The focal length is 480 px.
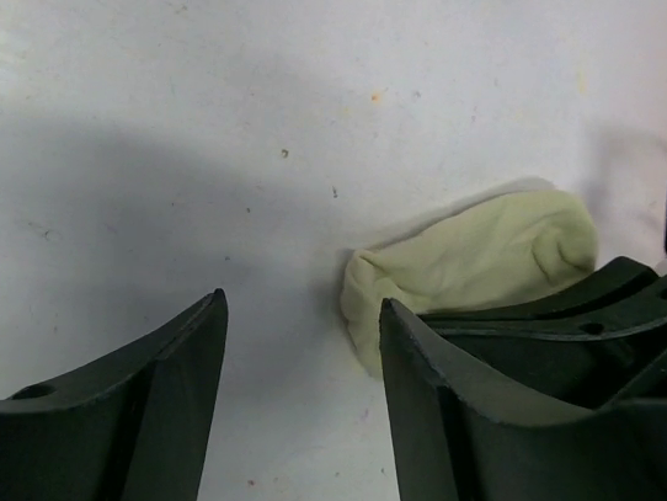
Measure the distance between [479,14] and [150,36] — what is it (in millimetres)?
138

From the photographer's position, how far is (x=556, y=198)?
24.1 cm

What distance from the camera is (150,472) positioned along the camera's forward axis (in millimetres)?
85

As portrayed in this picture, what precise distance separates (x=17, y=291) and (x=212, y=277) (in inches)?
2.15

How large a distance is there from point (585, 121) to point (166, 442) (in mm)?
268

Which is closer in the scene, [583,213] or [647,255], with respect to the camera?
[583,213]

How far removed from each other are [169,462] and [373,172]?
0.127 m

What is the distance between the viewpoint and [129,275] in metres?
0.141

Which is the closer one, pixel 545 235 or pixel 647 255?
pixel 545 235

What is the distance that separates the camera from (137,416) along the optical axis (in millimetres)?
78

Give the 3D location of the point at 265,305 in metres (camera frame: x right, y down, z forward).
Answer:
(-0.024, 0.020, 0.172)

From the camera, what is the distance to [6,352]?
0.126 meters

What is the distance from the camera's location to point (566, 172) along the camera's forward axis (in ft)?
0.879

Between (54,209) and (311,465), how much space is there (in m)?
0.144

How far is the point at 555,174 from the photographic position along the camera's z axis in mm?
262

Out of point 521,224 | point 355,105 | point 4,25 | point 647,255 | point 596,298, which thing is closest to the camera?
point 4,25

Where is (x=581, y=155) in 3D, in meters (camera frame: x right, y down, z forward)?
(0.140, -0.053, 0.273)

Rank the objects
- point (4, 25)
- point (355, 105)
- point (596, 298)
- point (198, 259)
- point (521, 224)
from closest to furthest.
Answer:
point (4, 25), point (198, 259), point (355, 105), point (596, 298), point (521, 224)

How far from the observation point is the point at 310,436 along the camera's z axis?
199 millimetres

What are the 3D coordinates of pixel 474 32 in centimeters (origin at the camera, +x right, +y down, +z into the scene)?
(5.9, -9.2, 20.2)

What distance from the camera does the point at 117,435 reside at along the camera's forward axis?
0.070 m

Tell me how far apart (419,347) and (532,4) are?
192mm

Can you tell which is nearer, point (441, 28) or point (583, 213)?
point (441, 28)
